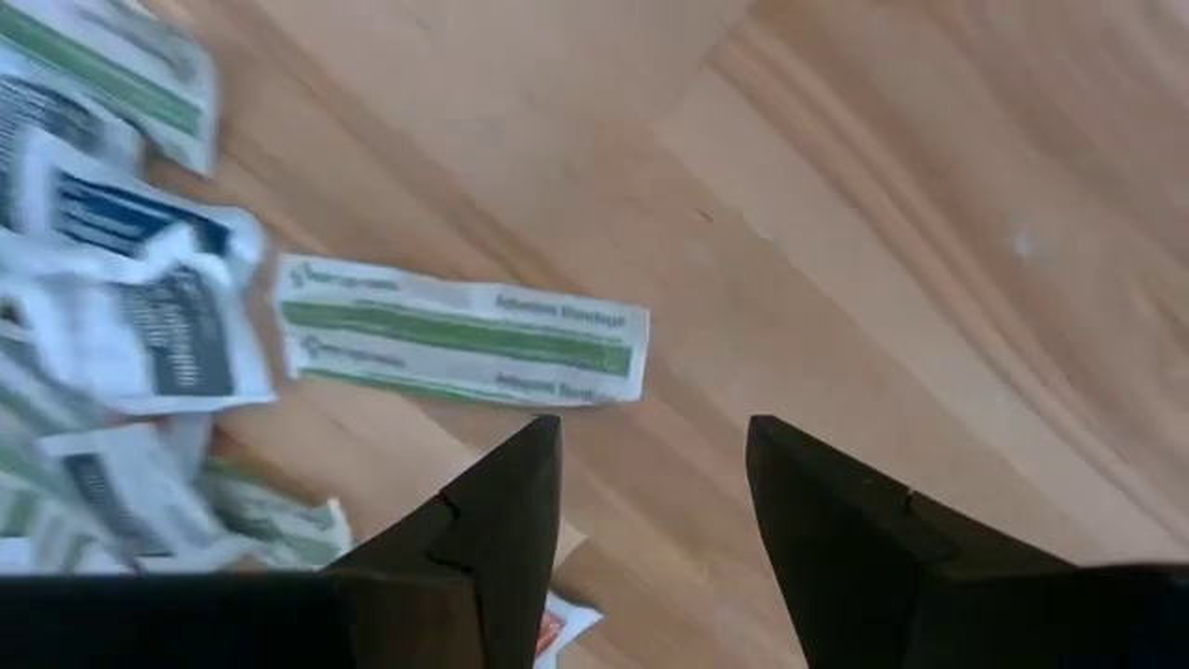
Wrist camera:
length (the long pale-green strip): 9.0 cm
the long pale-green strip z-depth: 14.4 cm
